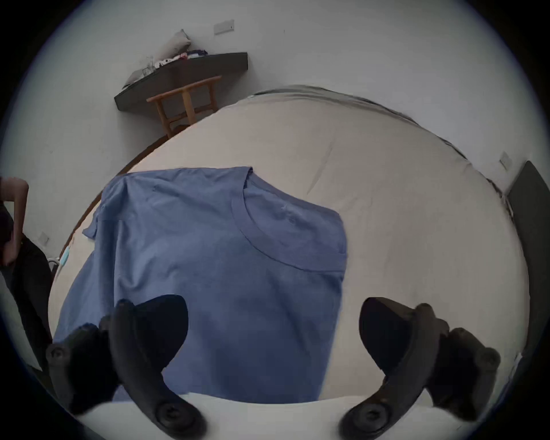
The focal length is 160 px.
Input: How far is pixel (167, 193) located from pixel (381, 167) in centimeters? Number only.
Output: 39.1
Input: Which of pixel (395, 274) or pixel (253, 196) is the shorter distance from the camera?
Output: pixel (395, 274)
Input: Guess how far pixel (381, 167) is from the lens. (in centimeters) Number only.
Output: 26.6
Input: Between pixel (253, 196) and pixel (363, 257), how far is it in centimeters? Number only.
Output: 15.6
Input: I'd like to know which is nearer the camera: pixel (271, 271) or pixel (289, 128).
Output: pixel (271, 271)
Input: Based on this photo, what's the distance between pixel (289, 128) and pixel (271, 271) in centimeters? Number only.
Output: 33.5
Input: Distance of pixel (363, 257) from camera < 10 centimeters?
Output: No
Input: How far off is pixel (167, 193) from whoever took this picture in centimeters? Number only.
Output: 22.3
